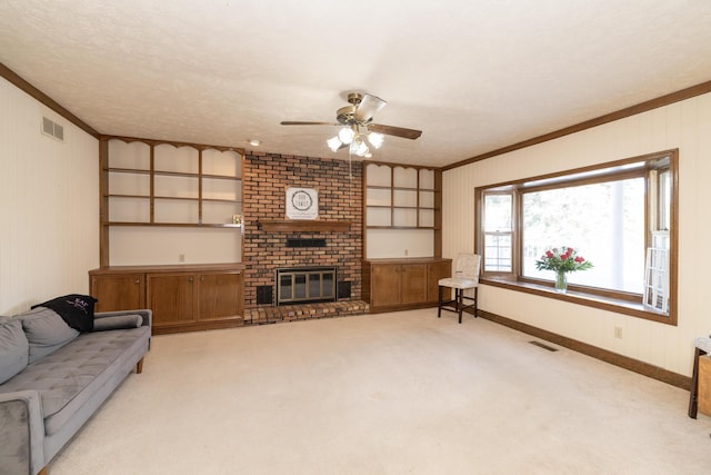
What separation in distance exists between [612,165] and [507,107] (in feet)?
4.33

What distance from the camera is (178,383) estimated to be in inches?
112

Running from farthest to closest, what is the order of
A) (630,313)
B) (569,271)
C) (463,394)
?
(569,271)
(630,313)
(463,394)

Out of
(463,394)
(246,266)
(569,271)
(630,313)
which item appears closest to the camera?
(463,394)

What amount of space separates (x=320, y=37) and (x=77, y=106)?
288cm

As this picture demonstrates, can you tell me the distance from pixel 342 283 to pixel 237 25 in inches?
169

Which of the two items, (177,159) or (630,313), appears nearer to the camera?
(630,313)

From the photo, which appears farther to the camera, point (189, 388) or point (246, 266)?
point (246, 266)

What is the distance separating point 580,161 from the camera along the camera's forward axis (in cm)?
367

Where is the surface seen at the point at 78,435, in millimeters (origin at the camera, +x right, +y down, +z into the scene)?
(-1850, 1320, 2115)

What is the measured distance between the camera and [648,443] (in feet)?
6.75

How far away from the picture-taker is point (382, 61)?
236cm

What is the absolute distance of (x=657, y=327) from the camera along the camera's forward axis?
9.91ft

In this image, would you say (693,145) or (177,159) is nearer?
(693,145)

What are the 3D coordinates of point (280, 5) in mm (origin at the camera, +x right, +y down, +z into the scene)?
(-421, -1304, 1779)

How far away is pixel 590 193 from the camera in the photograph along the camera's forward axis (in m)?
4.19

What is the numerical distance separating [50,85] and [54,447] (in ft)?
9.46

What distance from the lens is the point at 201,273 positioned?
435 cm

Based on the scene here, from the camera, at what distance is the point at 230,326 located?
452 centimetres

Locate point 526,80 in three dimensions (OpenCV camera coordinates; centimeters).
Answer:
(142, -131, 264)

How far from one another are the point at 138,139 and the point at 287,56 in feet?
10.8

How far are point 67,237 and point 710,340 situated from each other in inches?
231

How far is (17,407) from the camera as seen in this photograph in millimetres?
1570
